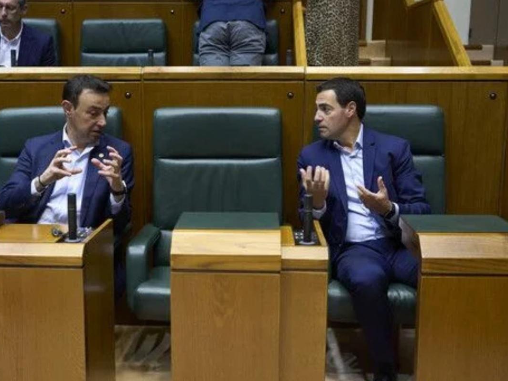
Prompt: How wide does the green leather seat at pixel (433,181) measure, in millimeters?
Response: roughly 588 millimeters

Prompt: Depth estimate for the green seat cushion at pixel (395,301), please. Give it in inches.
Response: roughly 163.9 inches

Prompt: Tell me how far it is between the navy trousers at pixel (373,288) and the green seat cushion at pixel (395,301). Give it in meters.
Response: roughly 0.120 meters

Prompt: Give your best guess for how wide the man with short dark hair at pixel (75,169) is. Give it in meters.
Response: roughly 0.457 meters

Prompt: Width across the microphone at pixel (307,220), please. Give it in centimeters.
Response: roughly 3.2 centimeters

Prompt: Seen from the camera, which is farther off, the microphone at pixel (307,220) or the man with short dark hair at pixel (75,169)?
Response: the man with short dark hair

